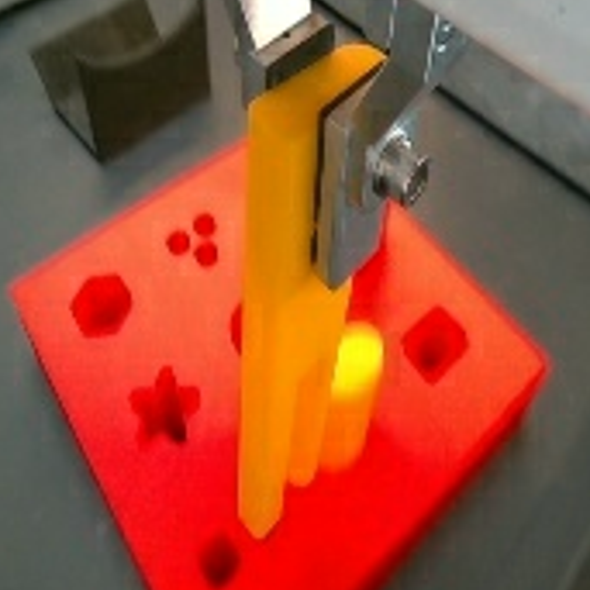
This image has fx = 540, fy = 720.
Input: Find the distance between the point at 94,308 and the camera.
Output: 0.335 m.
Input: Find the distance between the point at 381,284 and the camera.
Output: 0.335 m.
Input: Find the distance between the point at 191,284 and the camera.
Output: 0.328 m.
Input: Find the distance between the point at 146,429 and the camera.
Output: 0.284 m.
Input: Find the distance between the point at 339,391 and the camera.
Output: 0.234 m.
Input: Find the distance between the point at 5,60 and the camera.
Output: 0.533 m.
